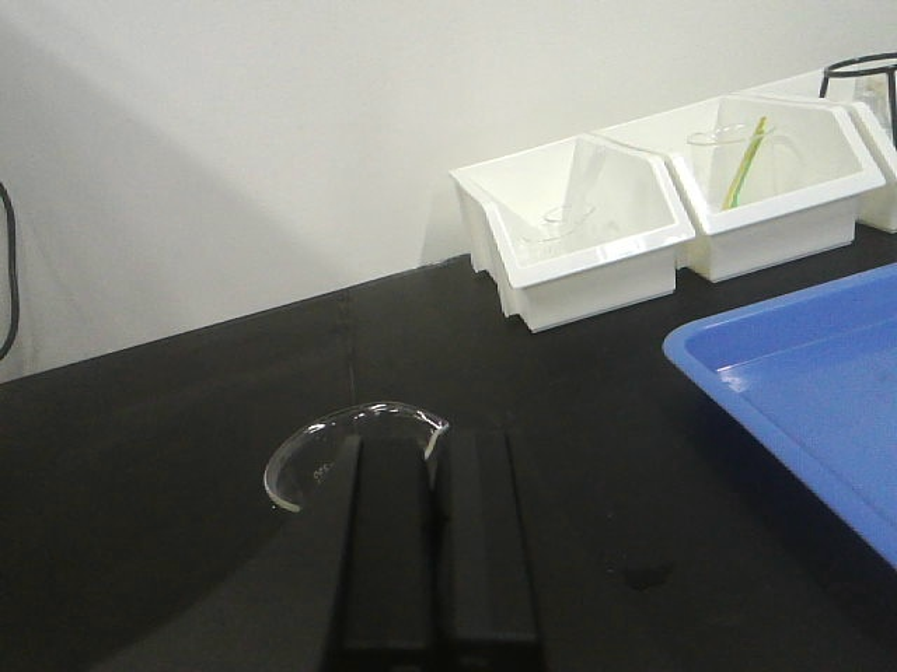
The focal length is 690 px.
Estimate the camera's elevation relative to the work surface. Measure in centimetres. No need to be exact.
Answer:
26
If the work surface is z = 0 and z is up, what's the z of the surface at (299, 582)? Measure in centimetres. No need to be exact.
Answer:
21
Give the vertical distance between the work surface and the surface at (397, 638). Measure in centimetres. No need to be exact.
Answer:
20
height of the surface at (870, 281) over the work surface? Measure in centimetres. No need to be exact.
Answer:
3
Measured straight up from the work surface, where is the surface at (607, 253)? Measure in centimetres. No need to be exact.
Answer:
6
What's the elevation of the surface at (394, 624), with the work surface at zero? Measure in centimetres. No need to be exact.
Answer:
20
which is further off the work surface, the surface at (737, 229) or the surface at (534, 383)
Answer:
surface at (737, 229)
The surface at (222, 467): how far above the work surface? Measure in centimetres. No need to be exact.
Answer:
0
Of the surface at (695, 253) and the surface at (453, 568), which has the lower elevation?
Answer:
surface at (695, 253)
